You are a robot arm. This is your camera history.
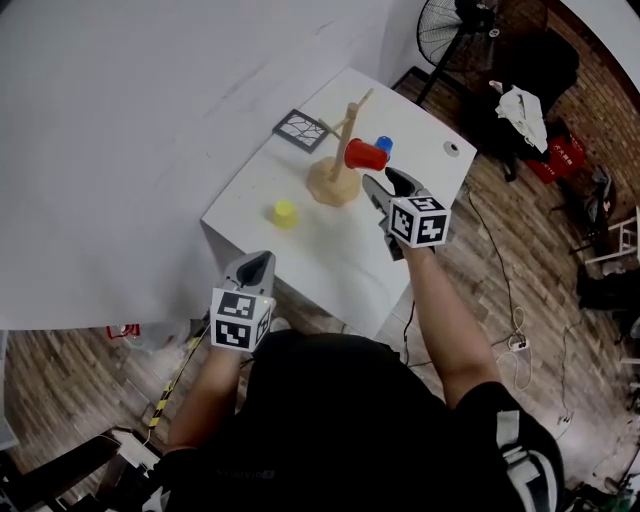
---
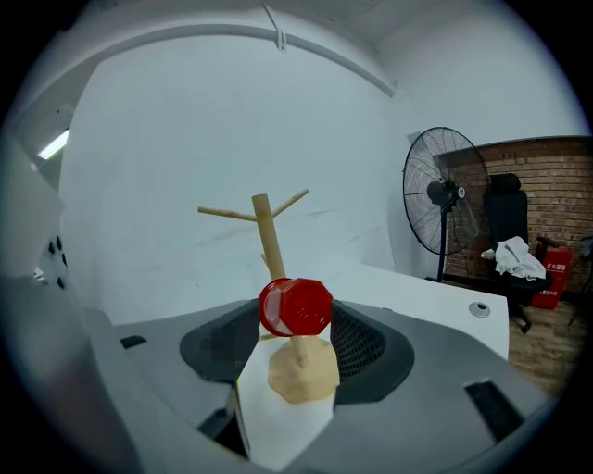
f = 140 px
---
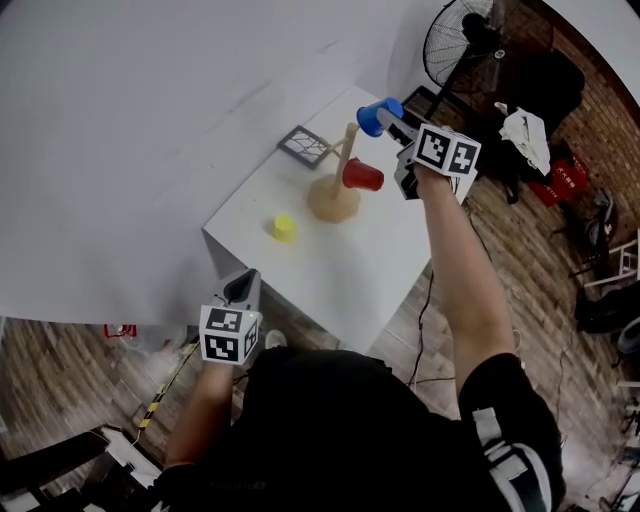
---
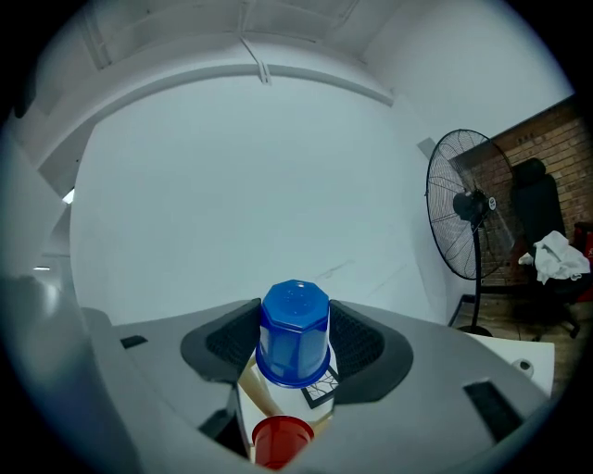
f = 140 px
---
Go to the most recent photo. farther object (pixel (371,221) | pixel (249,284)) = pixel (371,221)
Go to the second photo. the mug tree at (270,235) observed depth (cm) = 17.8
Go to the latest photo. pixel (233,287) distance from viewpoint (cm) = 35.6
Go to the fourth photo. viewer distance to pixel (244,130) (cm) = 43.2
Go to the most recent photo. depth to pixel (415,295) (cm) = 56.3
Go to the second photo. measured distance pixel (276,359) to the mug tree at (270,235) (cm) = 28.5
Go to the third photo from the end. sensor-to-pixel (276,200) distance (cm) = 46.4
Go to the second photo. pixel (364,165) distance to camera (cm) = 66.2
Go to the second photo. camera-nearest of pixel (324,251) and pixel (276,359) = pixel (276,359)
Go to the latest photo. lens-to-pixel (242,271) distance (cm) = 37.1
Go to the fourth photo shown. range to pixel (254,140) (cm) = 43.9
